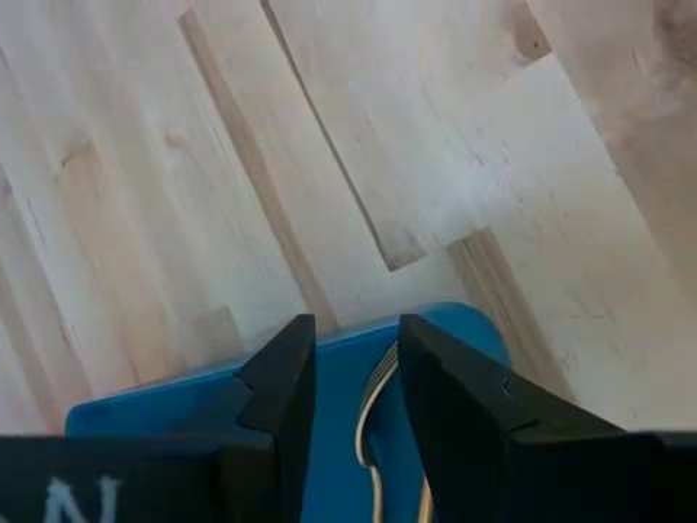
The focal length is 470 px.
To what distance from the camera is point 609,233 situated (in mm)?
161

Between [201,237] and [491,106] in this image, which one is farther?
[201,237]

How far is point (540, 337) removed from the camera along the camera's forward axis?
174 millimetres

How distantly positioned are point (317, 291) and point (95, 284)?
0.155 metres

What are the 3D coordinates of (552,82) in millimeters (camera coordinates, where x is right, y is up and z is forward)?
(68, 60, 162)

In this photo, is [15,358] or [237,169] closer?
[237,169]

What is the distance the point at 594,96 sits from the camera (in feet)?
0.516

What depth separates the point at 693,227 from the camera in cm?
15.1

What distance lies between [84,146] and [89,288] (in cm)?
8.5

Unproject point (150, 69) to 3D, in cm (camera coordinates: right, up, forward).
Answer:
(-10.2, 9.9, 23.7)

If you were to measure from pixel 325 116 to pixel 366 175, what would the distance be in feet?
0.101

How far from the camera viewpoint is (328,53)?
7.65 inches

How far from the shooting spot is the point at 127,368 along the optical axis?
27.7 centimetres

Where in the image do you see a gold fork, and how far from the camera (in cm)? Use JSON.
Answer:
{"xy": [368, 414], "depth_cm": 20.2}

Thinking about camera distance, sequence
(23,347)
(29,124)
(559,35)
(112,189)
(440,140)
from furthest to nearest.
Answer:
1. (23,347)
2. (29,124)
3. (112,189)
4. (440,140)
5. (559,35)

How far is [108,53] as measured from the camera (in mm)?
249

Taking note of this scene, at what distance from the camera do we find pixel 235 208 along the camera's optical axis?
0.225 metres

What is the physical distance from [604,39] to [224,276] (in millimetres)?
182
